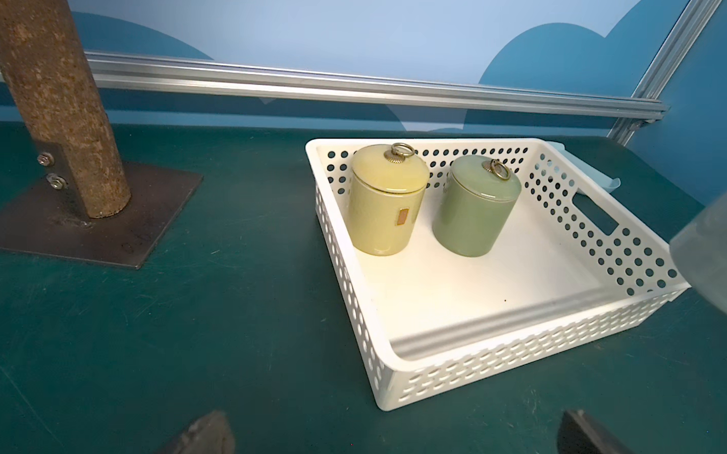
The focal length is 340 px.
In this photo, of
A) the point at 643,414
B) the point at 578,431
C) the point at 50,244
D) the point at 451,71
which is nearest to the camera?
the point at 578,431

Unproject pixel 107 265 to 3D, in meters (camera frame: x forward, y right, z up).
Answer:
(0.318, -0.218, -0.031)

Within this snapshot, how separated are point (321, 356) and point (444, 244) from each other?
18.0 centimetres

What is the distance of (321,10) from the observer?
1.553ft

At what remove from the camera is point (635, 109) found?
64.9cm

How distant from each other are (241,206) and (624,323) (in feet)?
1.350

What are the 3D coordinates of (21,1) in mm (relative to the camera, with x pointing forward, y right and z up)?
(235, -212, 133)

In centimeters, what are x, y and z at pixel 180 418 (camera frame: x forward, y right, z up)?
(24.2, -12.0, -11.9)

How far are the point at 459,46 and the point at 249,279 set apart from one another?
47.0cm

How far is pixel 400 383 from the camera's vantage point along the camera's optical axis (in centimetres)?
21.5

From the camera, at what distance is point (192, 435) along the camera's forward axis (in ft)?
0.284

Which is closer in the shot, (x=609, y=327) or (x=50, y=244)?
(x=609, y=327)

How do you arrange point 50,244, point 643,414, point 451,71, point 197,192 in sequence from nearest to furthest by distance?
point 643,414
point 50,244
point 197,192
point 451,71

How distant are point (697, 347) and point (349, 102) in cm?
53.1

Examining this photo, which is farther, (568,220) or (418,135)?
(418,135)

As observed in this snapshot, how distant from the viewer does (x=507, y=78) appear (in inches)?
23.81

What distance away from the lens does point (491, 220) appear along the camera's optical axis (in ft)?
1.141

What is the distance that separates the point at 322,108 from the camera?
54.5 centimetres

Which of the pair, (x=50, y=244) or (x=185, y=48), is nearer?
(x=50, y=244)

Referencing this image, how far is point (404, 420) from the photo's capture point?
0.256 m

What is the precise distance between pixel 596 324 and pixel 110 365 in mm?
380

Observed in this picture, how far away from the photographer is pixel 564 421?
84 mm

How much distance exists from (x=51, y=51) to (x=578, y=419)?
35.8cm
